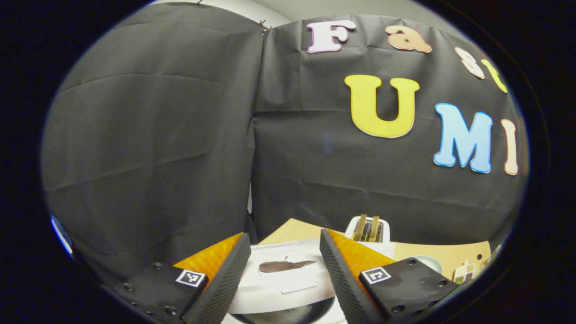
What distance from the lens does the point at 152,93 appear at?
352 mm

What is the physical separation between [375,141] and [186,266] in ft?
1.938

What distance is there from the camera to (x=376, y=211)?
0.518 metres

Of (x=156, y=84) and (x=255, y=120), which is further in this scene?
(x=255, y=120)

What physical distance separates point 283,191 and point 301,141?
273mm

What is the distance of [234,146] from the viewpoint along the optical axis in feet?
2.158

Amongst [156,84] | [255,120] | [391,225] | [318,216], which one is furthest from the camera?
[255,120]

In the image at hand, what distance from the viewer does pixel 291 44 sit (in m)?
0.601

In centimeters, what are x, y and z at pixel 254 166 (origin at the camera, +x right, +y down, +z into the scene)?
(-16.6, 2.8, 80.2)

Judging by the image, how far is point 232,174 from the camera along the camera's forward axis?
2.189 ft

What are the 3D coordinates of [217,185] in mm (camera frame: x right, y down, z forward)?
(-287, 108, 615)

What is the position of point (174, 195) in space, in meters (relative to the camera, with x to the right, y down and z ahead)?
(-0.408, 0.139, 0.474)

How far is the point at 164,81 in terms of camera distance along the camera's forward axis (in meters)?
0.371

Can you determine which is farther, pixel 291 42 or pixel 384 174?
pixel 291 42

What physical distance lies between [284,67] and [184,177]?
68.7cm

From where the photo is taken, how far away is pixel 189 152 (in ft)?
1.673

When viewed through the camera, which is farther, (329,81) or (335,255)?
(329,81)

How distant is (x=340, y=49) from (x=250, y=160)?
0.698 meters

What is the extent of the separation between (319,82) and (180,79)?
53.6 cm

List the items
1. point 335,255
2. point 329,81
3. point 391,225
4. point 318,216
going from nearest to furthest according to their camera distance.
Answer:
point 335,255 < point 391,225 < point 329,81 < point 318,216

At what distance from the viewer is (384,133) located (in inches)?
19.02

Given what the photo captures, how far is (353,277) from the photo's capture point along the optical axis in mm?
66

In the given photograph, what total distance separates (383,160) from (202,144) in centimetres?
65.2
